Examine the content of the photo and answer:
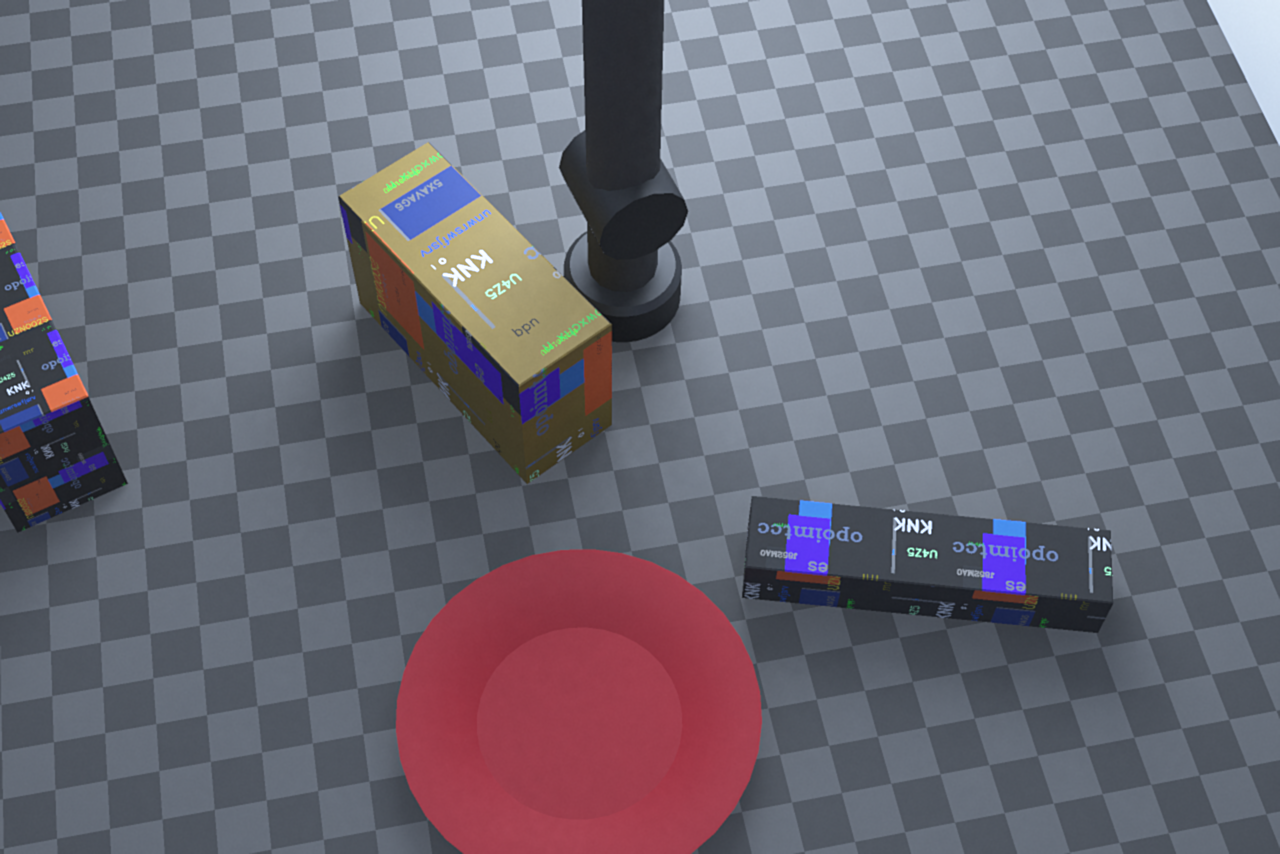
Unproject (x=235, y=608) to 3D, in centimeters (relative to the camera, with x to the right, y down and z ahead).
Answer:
(-22.3, 10.0, 100.6)

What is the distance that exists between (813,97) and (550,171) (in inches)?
7.23

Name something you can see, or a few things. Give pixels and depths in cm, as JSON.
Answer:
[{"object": "box", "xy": [928, 564], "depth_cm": 98.2}]

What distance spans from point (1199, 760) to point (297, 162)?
65.5cm

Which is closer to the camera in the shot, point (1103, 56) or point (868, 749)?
point (868, 749)

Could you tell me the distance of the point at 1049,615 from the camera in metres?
0.991

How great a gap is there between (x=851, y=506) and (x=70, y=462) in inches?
16.90

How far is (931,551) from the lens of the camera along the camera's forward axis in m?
0.986

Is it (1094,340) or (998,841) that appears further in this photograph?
(1094,340)

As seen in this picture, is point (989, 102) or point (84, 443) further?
point (989, 102)

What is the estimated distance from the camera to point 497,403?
3.303 feet

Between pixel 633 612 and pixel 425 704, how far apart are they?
0.404ft

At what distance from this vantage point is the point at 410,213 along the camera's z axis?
3.347 feet

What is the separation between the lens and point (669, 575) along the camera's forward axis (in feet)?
3.282

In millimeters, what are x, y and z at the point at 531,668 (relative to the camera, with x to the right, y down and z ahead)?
(-58, 130, 985)

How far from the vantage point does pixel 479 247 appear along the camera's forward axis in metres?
1.008

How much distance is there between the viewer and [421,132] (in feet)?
3.895

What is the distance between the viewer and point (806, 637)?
1000 mm
